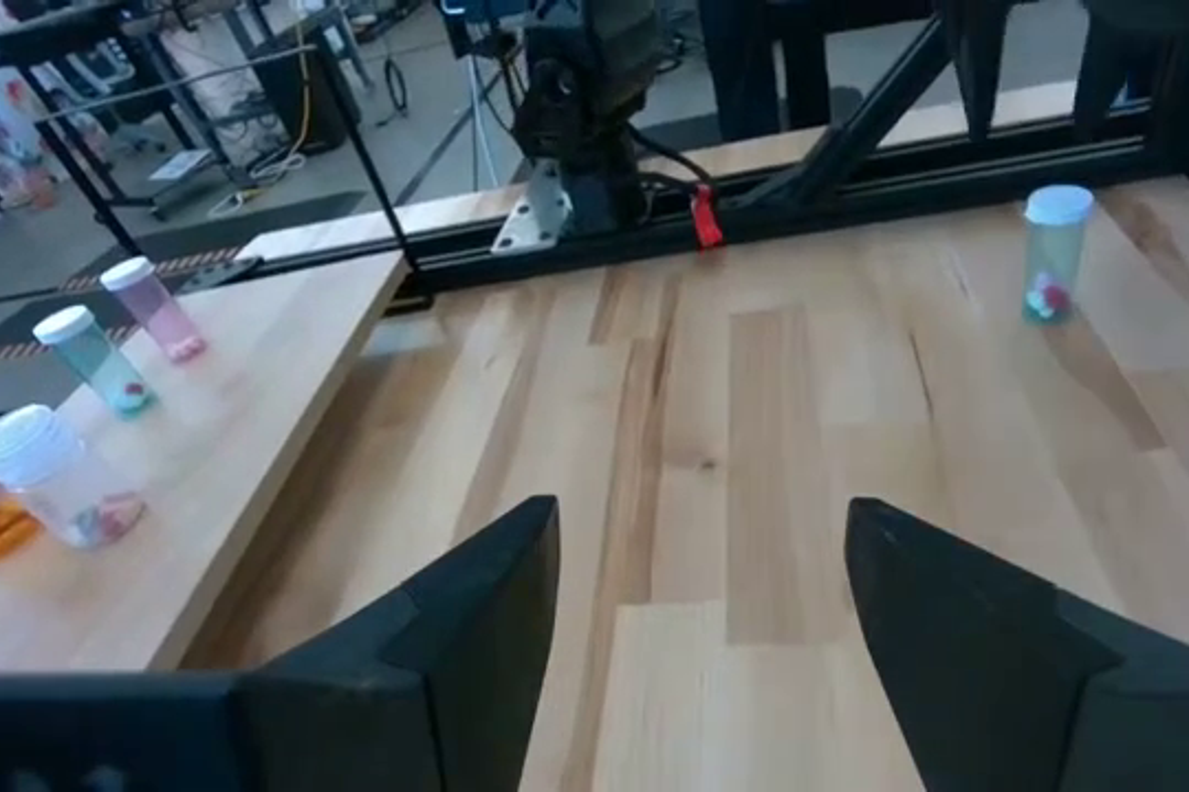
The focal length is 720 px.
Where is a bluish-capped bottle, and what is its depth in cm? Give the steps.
Location: (1057, 254)
Edges: (1035, 318), (1063, 185)
Size in pixels = √((1063 - 1035)² + (318 - 185)²) = 136 px
True size ≈ 6.6 cm
Distance = focal length × true size / size in pixels = 720 × 6.6 / 136 = 34.9 cm
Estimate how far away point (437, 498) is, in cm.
36.7
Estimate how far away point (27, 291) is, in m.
3.126
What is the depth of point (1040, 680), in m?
0.062
